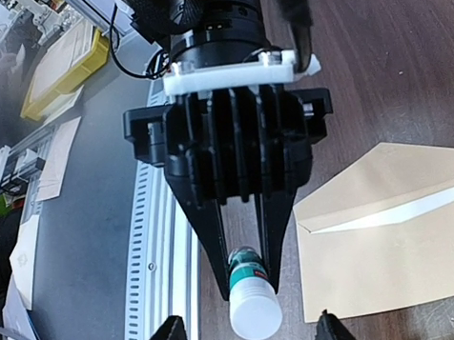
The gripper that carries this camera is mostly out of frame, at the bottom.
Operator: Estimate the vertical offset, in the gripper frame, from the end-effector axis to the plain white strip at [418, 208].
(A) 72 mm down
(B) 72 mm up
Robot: (A) 72 mm down
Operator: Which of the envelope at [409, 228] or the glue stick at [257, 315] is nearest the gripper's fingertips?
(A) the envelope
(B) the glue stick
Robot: (B) the glue stick
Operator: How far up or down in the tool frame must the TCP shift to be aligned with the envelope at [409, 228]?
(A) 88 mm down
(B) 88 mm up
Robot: (A) 88 mm down
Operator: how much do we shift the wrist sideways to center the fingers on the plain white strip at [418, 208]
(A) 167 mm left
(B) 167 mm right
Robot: (B) 167 mm right
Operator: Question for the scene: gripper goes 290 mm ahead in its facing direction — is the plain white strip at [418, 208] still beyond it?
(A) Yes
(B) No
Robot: (B) No
